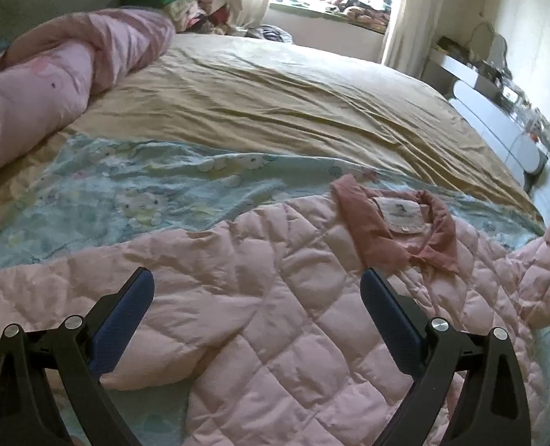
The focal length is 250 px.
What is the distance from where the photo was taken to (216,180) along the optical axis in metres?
0.395

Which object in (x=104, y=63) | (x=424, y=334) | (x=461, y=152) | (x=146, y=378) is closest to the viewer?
(x=424, y=334)

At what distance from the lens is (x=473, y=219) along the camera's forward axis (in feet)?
1.424

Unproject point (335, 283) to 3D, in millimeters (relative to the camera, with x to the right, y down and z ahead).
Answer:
(71, 72, 286)

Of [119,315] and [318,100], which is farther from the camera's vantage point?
[318,100]

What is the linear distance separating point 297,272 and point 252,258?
54mm

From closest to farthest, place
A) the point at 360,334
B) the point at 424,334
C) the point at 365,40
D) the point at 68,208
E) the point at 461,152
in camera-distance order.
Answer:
1. the point at 424,334
2. the point at 360,334
3. the point at 68,208
4. the point at 461,152
5. the point at 365,40

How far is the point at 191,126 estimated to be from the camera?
0.485 meters

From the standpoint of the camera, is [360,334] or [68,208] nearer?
[360,334]

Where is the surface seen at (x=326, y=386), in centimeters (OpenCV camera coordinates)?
(5.2, 16.1, 20.7)

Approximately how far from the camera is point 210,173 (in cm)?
40.1

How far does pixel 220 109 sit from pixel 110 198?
34.1 centimetres

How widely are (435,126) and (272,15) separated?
6.878ft

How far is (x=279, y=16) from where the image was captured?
73.32 inches

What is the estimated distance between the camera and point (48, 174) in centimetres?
33.7

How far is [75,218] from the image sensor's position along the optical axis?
0.306 meters

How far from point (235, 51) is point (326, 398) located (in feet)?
4.027

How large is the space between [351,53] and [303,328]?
270.0 centimetres

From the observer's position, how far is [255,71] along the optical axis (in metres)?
0.765

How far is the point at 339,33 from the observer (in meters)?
1.947

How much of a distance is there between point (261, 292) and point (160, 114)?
48.5 cm

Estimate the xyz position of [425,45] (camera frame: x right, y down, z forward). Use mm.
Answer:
(1618, -1761, 1787)

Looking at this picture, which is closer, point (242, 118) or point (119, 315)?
point (119, 315)
